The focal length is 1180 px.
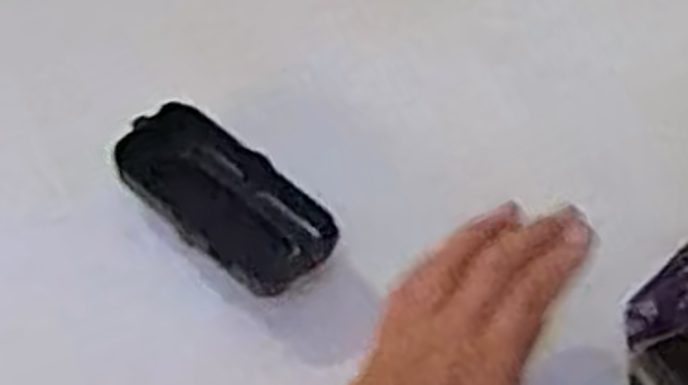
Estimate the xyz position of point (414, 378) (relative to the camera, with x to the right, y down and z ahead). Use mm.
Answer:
(28, 73, 467)

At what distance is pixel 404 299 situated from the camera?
0.51m

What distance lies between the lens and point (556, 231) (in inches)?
19.71

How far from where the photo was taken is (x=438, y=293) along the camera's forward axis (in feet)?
1.63

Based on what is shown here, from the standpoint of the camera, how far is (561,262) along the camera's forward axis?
494 mm

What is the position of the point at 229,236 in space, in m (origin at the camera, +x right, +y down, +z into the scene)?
(-0.052, 0.020, 0.539)

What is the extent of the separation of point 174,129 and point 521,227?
0.17 meters

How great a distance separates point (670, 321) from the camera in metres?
0.54

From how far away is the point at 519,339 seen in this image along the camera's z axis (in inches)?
18.66

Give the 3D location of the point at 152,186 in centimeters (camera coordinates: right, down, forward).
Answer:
(-8.8, -0.3, 54.7)

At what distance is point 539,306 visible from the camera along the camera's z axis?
48.3cm

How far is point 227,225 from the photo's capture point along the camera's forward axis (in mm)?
542

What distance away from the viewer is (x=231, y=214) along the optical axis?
0.54 meters
